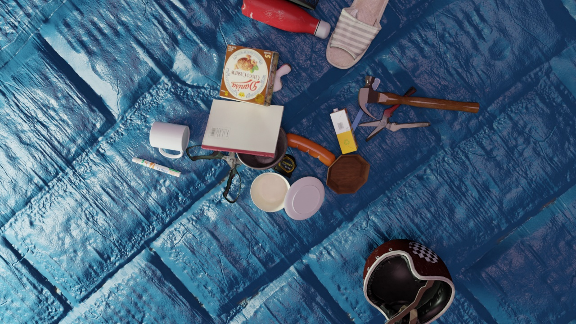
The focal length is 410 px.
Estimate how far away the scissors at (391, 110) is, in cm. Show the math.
Edges: (414, 87), (366, 140)
Actual span across the view ≈ 20.1 cm
Span in the image = √((414 - 366)² + (140 - 87)²) = 72 px
Distance from the camera = focal length × actual span / span in the image = 410 × 20.1 / 72 = 114.5 cm
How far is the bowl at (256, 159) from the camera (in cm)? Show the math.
Edges: (241, 162), (286, 134)
Actual span across the view ≈ 14.8 cm
Span in the image = √((286 - 241)² + (162 - 134)²) = 53 px
Distance from the camera = focal length × actual span / span in the image = 410 × 14.8 / 53 = 114.5 cm
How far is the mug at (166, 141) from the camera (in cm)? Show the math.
Edges: (149, 139), (189, 139)
Actual span across the view ≈ 11.4 cm
Span in the image = 189 - 149 = 40 px
Distance from the camera = focal length × actual span / span in the image = 410 × 11.4 / 40 = 116.8 cm
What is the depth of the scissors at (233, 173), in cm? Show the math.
Edges: (189, 146), (236, 200)
Actual span across the view ≈ 20.8 cm
Span in the image = √((236 - 189)² + (200 - 146)²) = 72 px
Distance from the camera = focal length × actual span / span in the image = 410 × 20.8 / 72 = 118.4 cm
